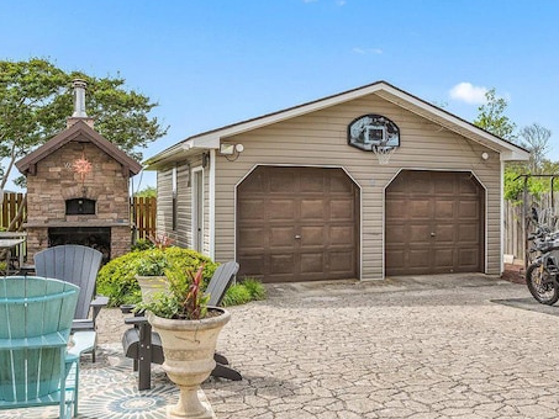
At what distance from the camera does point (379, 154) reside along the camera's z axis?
1059 centimetres

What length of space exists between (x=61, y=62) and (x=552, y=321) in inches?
621

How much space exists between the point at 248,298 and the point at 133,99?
39.7 ft

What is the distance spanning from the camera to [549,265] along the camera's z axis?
311 inches

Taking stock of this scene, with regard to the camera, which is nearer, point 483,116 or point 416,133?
point 416,133

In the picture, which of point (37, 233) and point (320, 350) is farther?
point (37, 233)

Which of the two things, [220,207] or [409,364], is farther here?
[220,207]

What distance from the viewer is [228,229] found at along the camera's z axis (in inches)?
391

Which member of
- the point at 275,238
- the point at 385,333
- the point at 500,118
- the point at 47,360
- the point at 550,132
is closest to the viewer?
the point at 47,360

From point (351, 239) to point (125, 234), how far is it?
4.17 meters

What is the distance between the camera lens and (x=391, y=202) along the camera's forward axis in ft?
36.0

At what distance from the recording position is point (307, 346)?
5987 millimetres

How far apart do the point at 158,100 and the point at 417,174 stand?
11425mm

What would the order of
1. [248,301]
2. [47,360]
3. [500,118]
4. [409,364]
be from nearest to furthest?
[47,360], [409,364], [248,301], [500,118]

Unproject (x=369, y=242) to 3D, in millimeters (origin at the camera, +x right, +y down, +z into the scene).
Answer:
(1678, 607, 10648)

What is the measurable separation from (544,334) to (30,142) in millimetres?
15561

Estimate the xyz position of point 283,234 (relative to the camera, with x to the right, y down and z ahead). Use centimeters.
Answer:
(7, 46, 1048)

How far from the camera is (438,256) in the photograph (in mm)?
11344

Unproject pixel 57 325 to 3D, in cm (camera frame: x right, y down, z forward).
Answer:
(-132, 69, 357)

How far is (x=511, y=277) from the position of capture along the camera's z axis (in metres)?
11.2

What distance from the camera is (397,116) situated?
10.8 meters

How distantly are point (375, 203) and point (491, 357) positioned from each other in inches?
214

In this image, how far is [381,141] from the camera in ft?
34.9
